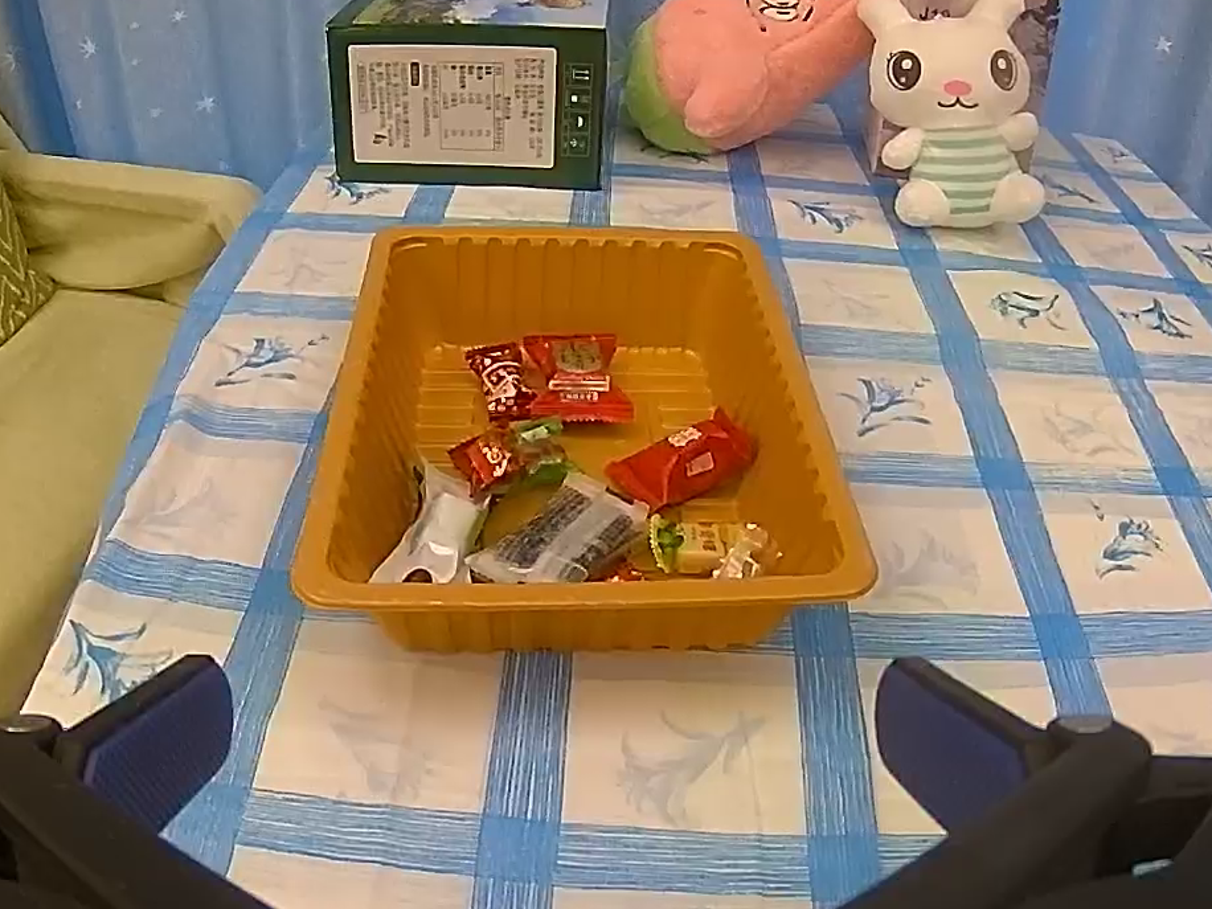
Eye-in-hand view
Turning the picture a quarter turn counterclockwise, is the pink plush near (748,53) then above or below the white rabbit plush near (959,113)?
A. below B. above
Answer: A. below
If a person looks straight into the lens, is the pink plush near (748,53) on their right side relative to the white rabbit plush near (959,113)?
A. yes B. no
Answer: A. yes
